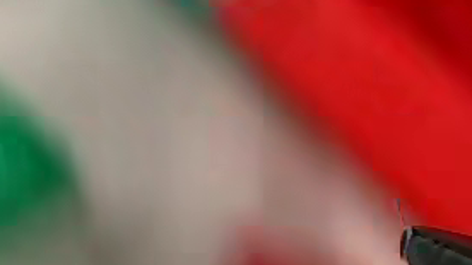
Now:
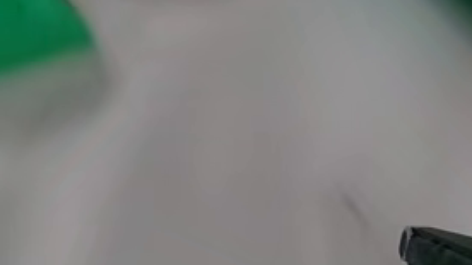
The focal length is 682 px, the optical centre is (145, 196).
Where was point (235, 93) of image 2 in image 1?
out of view
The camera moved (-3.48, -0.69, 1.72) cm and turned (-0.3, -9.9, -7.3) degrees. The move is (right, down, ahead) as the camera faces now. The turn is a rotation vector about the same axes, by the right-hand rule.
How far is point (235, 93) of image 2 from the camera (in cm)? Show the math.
Match in image 1: out of view, so can't triangulate
Depth ≈ 18.2 cm
